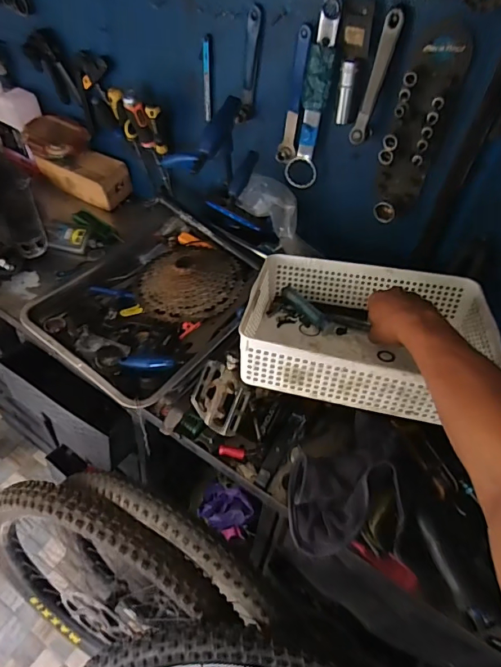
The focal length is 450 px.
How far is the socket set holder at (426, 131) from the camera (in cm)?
61.7
